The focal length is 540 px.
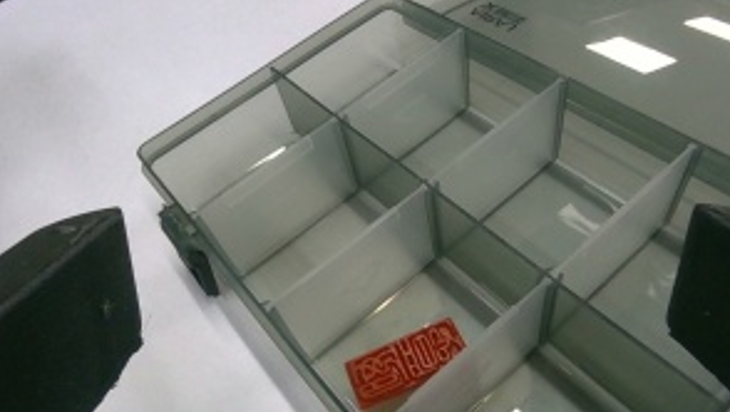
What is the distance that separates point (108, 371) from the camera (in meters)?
0.07

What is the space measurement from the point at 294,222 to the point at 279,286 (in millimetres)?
26

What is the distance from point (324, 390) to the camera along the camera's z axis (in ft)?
0.45

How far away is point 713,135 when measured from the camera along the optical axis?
212mm

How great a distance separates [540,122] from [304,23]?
174 mm

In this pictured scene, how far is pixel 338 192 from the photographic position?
220 millimetres

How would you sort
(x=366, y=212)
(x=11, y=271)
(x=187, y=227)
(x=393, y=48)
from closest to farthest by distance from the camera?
(x=11, y=271)
(x=187, y=227)
(x=366, y=212)
(x=393, y=48)

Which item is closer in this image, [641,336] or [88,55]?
[641,336]

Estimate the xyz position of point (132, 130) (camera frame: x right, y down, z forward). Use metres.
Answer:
(-0.122, -0.040, 0.286)

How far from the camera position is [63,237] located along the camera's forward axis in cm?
7.1

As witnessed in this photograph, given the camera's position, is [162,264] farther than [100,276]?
Yes

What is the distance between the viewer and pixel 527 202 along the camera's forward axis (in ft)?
0.69

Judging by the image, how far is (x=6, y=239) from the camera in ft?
0.83

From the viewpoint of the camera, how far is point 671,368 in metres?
0.12

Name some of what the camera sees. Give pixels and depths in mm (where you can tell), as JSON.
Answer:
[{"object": "organiser box", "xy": [485, 222]}, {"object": "red tile", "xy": [405, 361], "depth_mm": 152}]

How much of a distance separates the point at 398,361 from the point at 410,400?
2.4 cm

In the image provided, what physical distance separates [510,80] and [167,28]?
23.0cm

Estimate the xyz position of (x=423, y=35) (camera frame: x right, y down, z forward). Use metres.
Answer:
(0.025, -0.074, 0.240)
